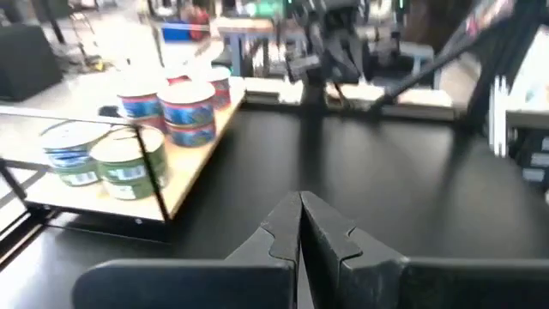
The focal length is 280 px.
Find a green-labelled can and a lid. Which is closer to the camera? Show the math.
Green-labelled can: at (115, 153), depth: about 33.2 cm
Lid: at (185, 93), depth: about 43.0 cm
Compare the depths: 33.2 < 43.0
Answer: green-labelled can
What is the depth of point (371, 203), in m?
0.418
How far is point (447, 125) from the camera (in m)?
0.609
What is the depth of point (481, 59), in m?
0.560
